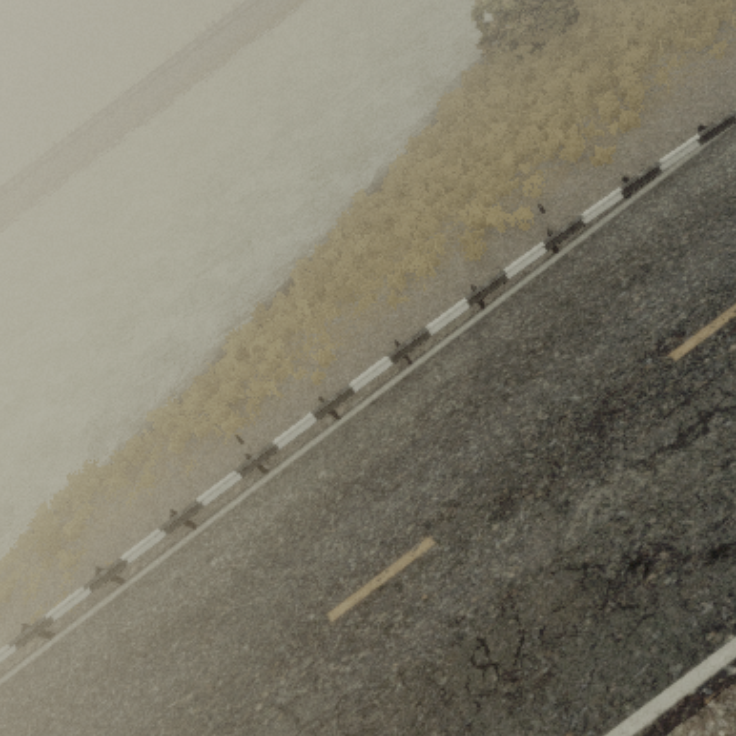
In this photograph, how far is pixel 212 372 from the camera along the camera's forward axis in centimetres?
1668

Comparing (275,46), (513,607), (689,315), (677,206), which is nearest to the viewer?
(513,607)

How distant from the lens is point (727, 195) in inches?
471

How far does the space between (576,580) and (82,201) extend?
107 feet

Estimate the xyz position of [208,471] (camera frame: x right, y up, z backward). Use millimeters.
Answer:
(-3833, -2423, -14810)

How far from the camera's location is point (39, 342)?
81.4 ft

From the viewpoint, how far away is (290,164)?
23045 mm

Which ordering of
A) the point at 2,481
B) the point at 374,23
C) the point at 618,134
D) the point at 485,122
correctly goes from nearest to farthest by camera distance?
the point at 618,134, the point at 485,122, the point at 2,481, the point at 374,23

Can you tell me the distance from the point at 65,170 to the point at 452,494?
110 feet

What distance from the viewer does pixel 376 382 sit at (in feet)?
45.5

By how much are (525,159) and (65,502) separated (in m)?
15.6

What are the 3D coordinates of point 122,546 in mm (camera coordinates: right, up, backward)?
(-5826, -4154, -14748)

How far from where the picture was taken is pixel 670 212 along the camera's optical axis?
12.4 m

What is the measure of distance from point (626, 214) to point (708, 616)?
8.04 meters

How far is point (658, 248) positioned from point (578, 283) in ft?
5.33

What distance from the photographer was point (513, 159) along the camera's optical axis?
51.9ft

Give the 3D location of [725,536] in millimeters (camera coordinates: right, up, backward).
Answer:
(4983, -2306, -8868)

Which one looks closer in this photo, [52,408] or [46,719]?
[46,719]

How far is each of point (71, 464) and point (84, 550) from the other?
402 centimetres

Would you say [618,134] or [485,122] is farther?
[485,122]

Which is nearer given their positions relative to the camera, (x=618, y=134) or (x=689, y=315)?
(x=689, y=315)

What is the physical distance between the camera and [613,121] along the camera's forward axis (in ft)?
49.6
